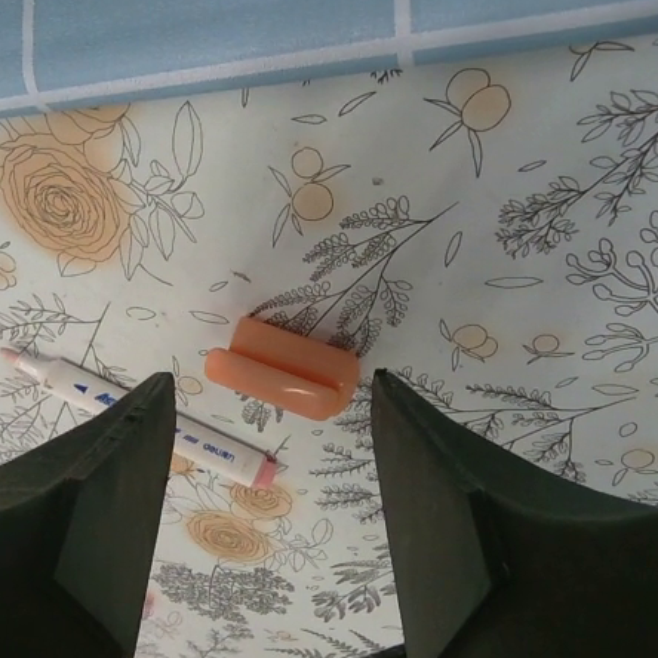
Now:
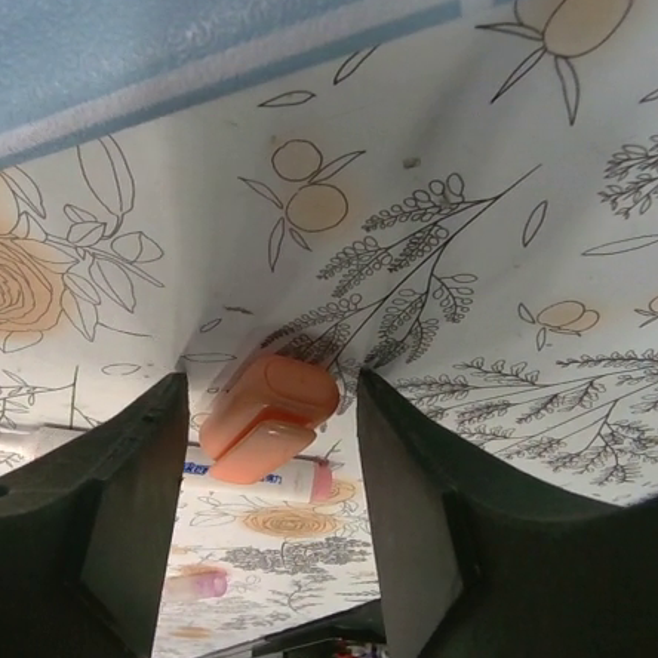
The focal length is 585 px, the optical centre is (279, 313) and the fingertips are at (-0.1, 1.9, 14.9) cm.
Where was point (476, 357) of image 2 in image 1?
[406, 366]
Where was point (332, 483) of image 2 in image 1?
[272, 491]
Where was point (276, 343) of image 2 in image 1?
[261, 314]
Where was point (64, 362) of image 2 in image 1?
[101, 296]
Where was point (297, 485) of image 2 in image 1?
[241, 485]
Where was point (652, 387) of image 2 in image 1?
[540, 433]
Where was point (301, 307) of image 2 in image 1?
[286, 285]
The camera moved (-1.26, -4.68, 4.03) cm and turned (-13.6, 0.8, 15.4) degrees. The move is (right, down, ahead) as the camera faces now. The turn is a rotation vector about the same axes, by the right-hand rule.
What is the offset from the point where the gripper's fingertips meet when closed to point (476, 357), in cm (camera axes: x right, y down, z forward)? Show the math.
In image 1: (406, 366)
Lens distortion: small
With the camera's turn undone = (406, 366) rotated by (13.6, -0.8, -15.4) degrees = (390, 193)
Disparity in y = 193 - 357 = -164 px
Pixels from centre = 193 - 313 = -120 px
Depth = (focal length * move down - pixels from centre * move ahead) / disparity = (585 * (-4.68) - (-120) * 4.03) / (-164) = (-2737.8 - (-483.6)) / (-164) = -2254.2 / (-164) = 13.7 cm
Right of the camera = (x - centre x) * depth / focal length = (476 - 279) * 13.7 / 585 = 4.6 cm
Down from the camera = (y - centre y) * depth / focal length = (357 - 313) * 13.7 / 585 = 1.0 cm
From the fingertips = (right, down, depth) - fingertips = (4.6, 1.0, 13.7) - (-0.1, 1.9, 14.9) = (4.7, -0.9, -1.2) cm
Between the fingers? maybe
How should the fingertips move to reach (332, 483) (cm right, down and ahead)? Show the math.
In image 1: (272, 491)
Lens distortion: small
With the camera's turn undone = (272, 491) rotated by (13.6, -0.8, -15.4) degrees = (292, 345)
Disparity in y = 345 - 483 = -138 px
Pixels from centre = 345 - 313 = 32 px
Depth = (focal length * move down - pixels from centre * move ahead) / disparity = (585 * (-4.68) - 32 * 4.03) / (-138) = (-2737.8 - 128.96) / (-138) = -2866.76 / (-138) = 20.8 cm
Right of the camera = (x - centre x) * depth / focal length = (332 - 279) * 20.8 / 585 = 1.9 cm
Down from the camera = (y - centre y) * depth / focal length = (483 - 313) * 20.8 / 585 = 6.0 cm
From the fingertips = (right, down, depth) - fingertips = (1.9, 6.0, 20.8) - (-0.1, 1.9, 14.9) = (2.0, 4.1, 5.9) cm
Between the fingers? no
